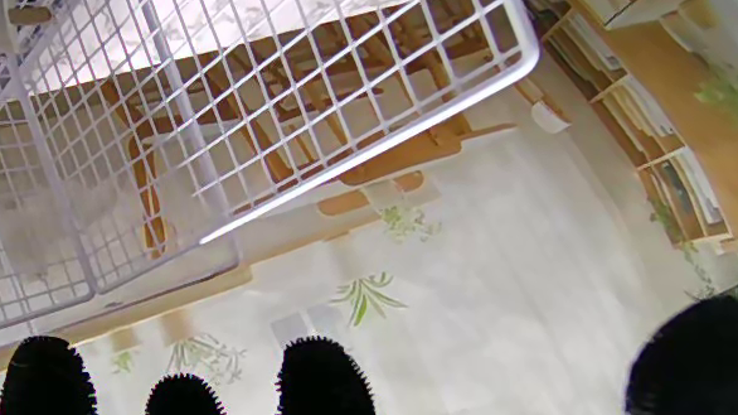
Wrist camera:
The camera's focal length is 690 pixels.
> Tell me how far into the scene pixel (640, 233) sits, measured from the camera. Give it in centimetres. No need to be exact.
98 cm
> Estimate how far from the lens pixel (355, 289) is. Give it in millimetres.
777 mm
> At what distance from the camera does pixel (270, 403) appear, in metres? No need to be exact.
0.69 m
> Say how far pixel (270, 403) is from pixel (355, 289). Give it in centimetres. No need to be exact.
16 cm
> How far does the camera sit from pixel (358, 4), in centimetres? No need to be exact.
59 cm
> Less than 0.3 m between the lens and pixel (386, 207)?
No
